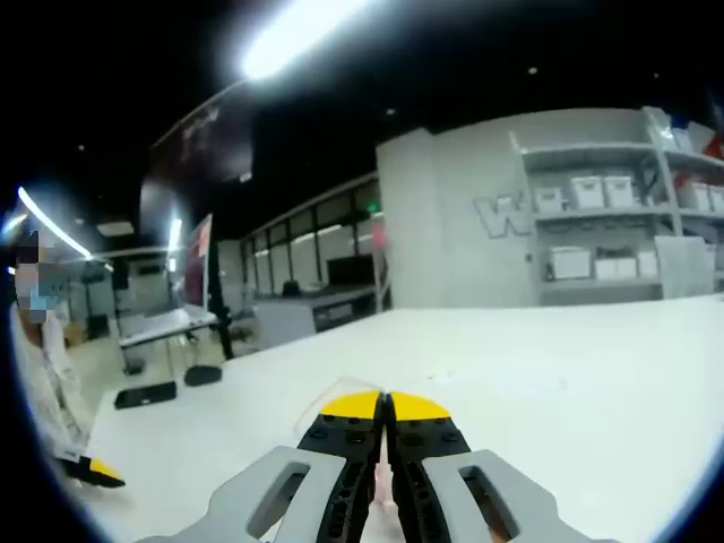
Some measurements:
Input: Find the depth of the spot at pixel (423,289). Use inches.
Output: 105.9 inches
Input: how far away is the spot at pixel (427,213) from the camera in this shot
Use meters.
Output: 2.586 meters
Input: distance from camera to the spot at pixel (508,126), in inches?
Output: 81.2 inches
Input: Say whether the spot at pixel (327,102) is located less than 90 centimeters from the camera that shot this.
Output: No
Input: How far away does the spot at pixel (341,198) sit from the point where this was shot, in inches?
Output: 157.7 inches
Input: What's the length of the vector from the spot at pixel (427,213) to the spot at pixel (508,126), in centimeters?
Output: 152.0 centimeters
